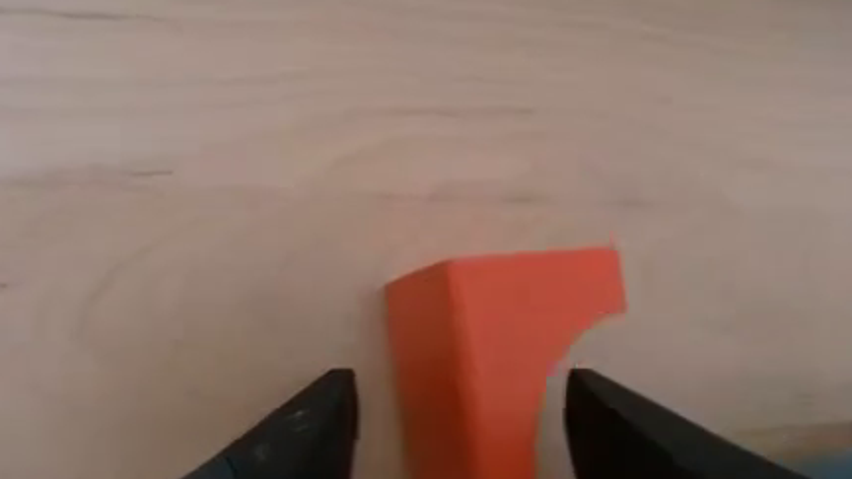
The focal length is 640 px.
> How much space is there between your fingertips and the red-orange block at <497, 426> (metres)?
0.018 m
